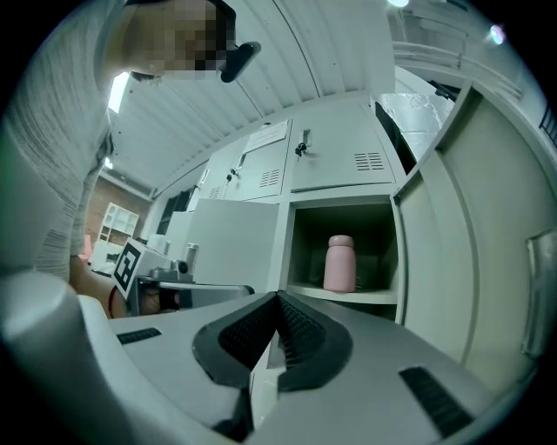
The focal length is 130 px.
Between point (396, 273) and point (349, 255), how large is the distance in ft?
0.604

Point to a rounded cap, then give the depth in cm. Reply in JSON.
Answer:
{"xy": [341, 241], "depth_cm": 30.7}

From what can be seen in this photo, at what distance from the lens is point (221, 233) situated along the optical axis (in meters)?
0.334

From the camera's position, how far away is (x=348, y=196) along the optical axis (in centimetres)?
27.6

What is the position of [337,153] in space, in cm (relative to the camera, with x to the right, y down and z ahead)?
(16.4, -20.0, 32.4)

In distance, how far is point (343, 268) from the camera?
28.1 centimetres

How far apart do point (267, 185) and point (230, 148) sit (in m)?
0.483

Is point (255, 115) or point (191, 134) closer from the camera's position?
point (255, 115)

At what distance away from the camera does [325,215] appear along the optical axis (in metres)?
0.404

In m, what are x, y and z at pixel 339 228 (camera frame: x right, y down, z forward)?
(0.255, 0.015, 0.520)

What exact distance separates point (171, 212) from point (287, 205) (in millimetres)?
3743

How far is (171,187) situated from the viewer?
8.735 ft

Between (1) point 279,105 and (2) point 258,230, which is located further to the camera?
(1) point 279,105

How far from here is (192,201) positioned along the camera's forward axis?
2.092 feet

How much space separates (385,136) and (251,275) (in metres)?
0.533

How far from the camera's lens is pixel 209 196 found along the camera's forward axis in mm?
560

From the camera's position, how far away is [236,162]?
1.853ft

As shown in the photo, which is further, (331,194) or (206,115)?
(206,115)
